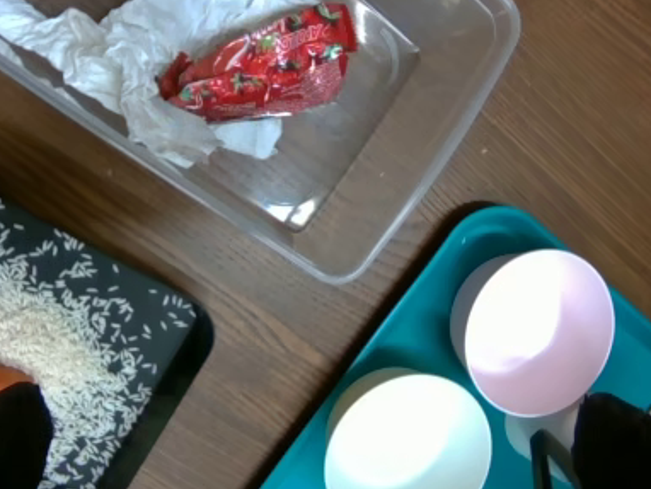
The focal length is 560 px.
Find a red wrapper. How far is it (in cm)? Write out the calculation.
Location: (271, 74)
Edges: (177, 105), (355, 41)
Size in the image = √((355 − 177)² + (105 − 41)²) = 189 px
Real size ≈ 11.1 cm
Depth = focal length × real size ÷ size in the image = 560 × 11.1 ÷ 189 = 32.9 cm
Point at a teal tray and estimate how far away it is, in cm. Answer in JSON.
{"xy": [650, 375], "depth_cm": 47.2}
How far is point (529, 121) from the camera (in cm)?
42.0
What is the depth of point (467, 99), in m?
0.30
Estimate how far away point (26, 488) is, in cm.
8.9
